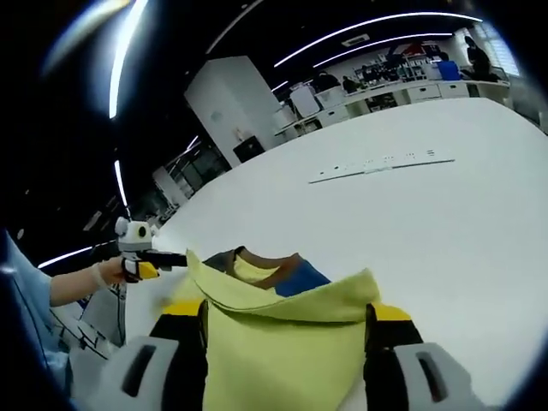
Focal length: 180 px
Say the depth of pixel [318, 259]. I need it in centimeters.
=> 20.7 centimetres
How far off is pixel [298, 104] from whoever took this picture? I need it in centimeters.
=> 200.3 centimetres
Estimate the true distance between pixel [195, 247] and pixel [389, 198]. I need it in centimeters.
=> 47.4 centimetres
What distance separates pixel [289, 306] from the camera? I need it in centimeters.
=> 14.1 centimetres
